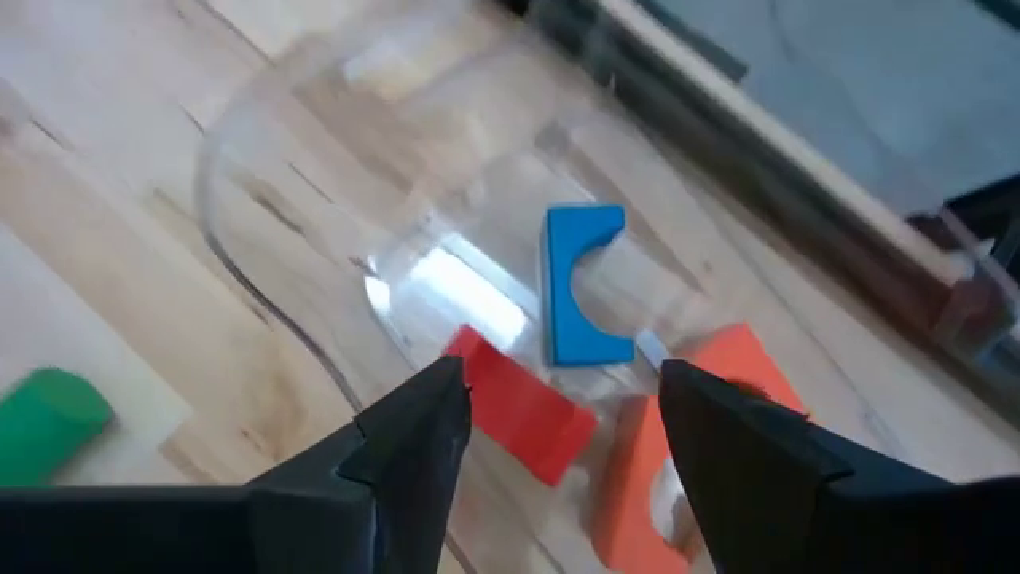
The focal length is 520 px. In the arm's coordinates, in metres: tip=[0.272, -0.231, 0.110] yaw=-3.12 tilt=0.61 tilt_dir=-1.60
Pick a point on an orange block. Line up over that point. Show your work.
Orange block: at (636, 479)
Going straight down, the gripper lands at: (538, 395)
Error right in the picture ≈ 0.035 m
Error up in the picture ≈ -0.029 m
Picture right, in the arm's axes = (cos(yaw), sin(yaw)) = (cos(-3.12), sin(-3.12)) = (-1.000, -0.022)
Picture up, in the arm's axes = (-sin(yaw), cos(yaw)) = (0.022, -1.000)
Move = error right × picture right + error up × picture up = 0.035 × (-1.000, -0.022) + (-0.029) × (0.022, -1.000) = (-0.036, 0.028) m
Goal = tip + move = (0.272, -0.231) + (-0.036, 0.028) = (0.236, -0.203) m
Length of the move = √((-0.036)² + 0.028²) = 0.046 m
Lined up already (within 0.02 m)? 0.046 ≥ 0.02, so no
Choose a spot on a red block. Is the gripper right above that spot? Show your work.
Red block: at (518, 405)
Going straight down, the gripper lands at: (538, 395)
Error right in the picture ≈ -0.007 m
Error up in the picture ≈ -0.004 m
Picture right, in the arm's axes = (cos(yaw), sin(yaw)) = (cos(-3.12), sin(-3.12)) = (-1.000, -0.022)
Picture up, in the arm's axes = (-sin(yaw), cos(yaw)) = (0.022, -1.000)
Move = error right × picture right + error up × picture up = -0.007 × (-1.000, -0.022) + (-0.004) × (0.022, -1.000) = (0.007, 0.004) m
Goal = tip + move = (0.272, -0.231) + (0.007, 0.004) = (0.279, -0.227) m
Length of the move = √(0.007² + 0.004²) = 0.008 m
Lined up (within 0.02 m)? 0.008 < 0.02, so yes
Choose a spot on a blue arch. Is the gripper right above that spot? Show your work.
Blue arch: at (564, 303)
Going straight down, the gripper lands at: (538, 395)
Error right in the picture ≈ 0.011 m
Error up in the picture ≈ 0.035 m
Picture right, in the arm's axes = (cos(yaw), sin(yaw)) = (cos(-3.12), sin(-3.12)) = (-1.000, -0.022)
Picture up, in the arm's axes = (-sin(yaw), cos(yaw)) = (0.022, -1.000)
Move = error right × picture right + error up × picture up = 0.011 × (-1.000, -0.022) + 0.035 × (0.022, -1.000) = (-0.010, -0.035) m
Goal = tip + move = (0.272, -0.231) + (-0.010, -0.035) = (0.262, -0.266) m
Length of the move = √((-0.010)² + (-0.035)²) = 0.036 m
Lined up (within 0.02 m)? 0.036 ≥ 0.02, so no
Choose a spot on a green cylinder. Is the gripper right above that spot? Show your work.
Green cylinder: at (51, 405)
Going straight down, the gripper lands at: (538, 395)
Error right in the picture ≈ -0.175 m
Error up in the picture ≈ -0.005 m
Picture right, in the arm's axes = (cos(yaw), sin(yaw)) = (cos(-3.12), sin(-3.12)) = (-1.000, -0.022)
Picture up, in the arm's axes = (-sin(yaw), cos(yaw)) = (0.022, -1.000)
Move = error right × picture right + error up × picture up = -0.175 × (-1.000, -0.022) + (-0.005) × (0.022, -1.000) = (0.175, 0.009) m
Goal = tip + move = (0.272, -0.231) + (0.175, 0.009) = (0.447, -0.222) m
Length of the move = √(0.175² + 0.009²) = 0.175 m
Lined up (within 0.02 m)? 0.175 ≥ 0.02, so no
